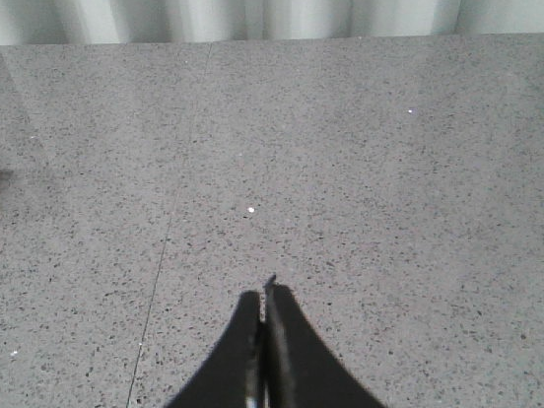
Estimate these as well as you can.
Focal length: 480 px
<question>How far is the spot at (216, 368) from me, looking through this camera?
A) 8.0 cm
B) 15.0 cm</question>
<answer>A</answer>
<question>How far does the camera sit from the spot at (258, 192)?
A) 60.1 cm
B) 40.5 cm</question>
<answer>B</answer>
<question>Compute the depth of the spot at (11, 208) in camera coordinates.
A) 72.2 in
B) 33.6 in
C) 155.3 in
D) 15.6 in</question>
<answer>D</answer>
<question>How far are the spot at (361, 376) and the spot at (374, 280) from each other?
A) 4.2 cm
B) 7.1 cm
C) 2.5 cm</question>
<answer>B</answer>
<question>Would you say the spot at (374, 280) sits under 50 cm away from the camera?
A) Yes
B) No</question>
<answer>A</answer>
